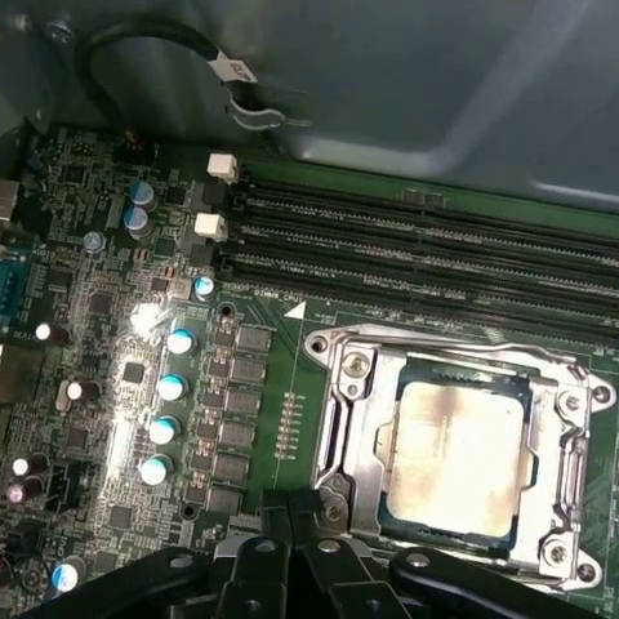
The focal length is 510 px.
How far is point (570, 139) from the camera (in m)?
0.145
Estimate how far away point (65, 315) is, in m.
0.176
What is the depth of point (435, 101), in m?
0.142
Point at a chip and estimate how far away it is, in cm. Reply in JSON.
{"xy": [253, 341], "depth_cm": 16.8}
